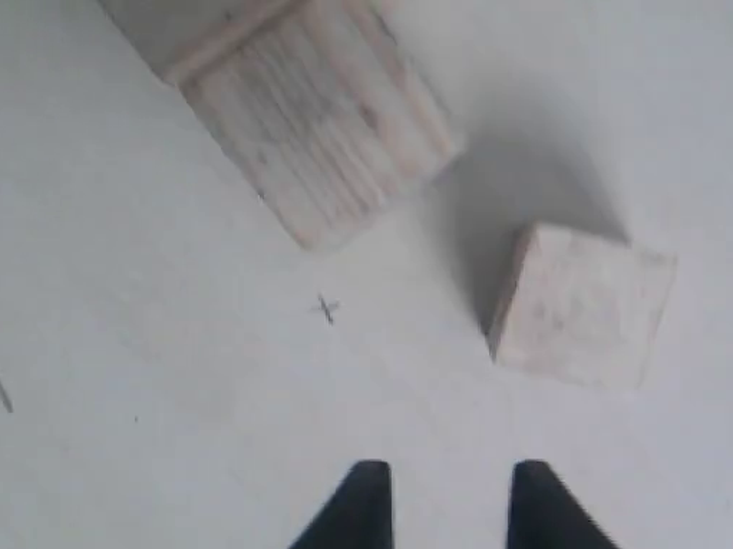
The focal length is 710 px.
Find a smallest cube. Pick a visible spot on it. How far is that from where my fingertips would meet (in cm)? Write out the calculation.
Where the fingertips would meet: at (457, 515), depth ≈ 12.0 cm
Smallest cube: at (583, 304), depth ≈ 18.1 cm
Ahead = object depth - fingertip depth = 18.1 - 12.0 = 6.1 cm
Right of the fingertips ≈ 3.3 cm
Down from the fingertips ≈ -3.7 cm
Total distance = √(ahead² + right² + down²) = √(6.1² + 3.3² + (-3.7)²) = 7.9 cm
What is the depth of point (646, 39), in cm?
21.2
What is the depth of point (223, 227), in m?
0.22
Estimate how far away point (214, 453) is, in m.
0.23
